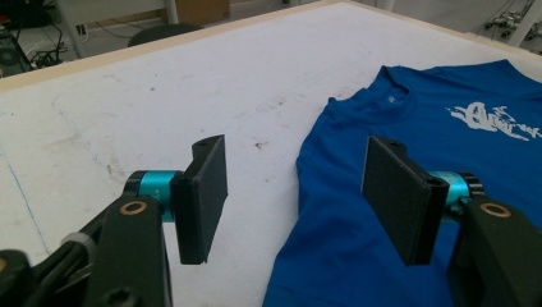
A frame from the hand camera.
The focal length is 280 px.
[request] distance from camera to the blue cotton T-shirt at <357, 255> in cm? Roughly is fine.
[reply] The camera is 19 centimeters from the blue cotton T-shirt at <357, 255>.
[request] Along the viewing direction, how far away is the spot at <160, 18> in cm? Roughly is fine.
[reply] Roughly 221 centimeters from the viewpoint.
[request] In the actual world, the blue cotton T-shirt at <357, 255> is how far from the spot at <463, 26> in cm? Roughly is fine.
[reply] Somewhere around 306 centimeters.
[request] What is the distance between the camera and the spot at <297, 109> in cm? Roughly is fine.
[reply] 31 centimeters or so.
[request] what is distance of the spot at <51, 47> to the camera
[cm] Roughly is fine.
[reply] Close to 159 centimeters.
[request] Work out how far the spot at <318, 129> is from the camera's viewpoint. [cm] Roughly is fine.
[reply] 27 centimeters from the camera.
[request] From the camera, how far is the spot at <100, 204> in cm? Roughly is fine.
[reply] Close to 20 centimeters.
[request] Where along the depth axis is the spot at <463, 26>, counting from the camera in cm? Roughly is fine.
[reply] Roughly 246 centimeters from the viewpoint.
